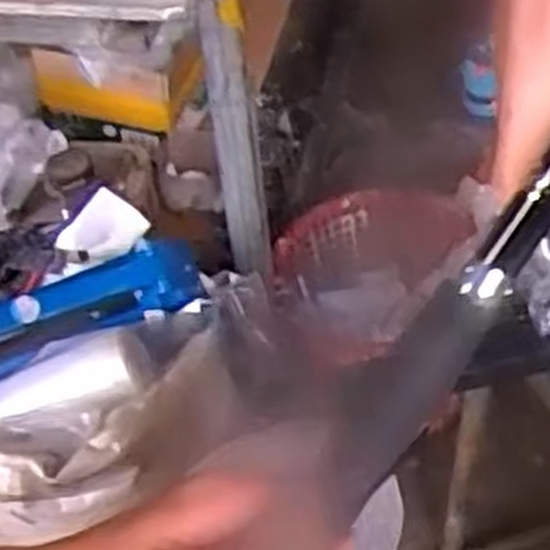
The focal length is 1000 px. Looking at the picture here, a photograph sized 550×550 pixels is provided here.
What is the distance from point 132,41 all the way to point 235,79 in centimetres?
27.1

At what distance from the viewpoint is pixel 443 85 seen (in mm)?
1730

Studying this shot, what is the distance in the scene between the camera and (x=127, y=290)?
3.028ft

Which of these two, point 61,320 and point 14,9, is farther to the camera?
point 61,320

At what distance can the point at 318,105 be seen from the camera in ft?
5.887

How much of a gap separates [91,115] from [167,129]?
0.385 feet

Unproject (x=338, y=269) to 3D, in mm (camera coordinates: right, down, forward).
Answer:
(88, -7, 1369)

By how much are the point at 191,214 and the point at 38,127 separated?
23.8cm

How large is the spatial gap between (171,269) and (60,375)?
5.66 inches

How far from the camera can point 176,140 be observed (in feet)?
4.999

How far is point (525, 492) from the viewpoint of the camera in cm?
127.8

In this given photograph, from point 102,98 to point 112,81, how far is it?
0.238 ft

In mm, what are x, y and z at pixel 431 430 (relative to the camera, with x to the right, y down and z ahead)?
(207, 205, 1295)

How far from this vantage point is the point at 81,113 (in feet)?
5.024

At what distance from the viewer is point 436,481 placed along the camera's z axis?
128.3cm

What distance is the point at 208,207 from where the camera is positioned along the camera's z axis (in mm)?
1434

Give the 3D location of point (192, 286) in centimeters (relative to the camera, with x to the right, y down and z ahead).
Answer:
(-7.9, 1.2, 96.6)

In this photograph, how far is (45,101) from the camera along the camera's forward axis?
1.527 meters

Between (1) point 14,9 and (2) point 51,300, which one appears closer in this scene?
(1) point 14,9

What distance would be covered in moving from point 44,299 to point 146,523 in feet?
1.846

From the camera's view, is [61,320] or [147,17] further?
[61,320]
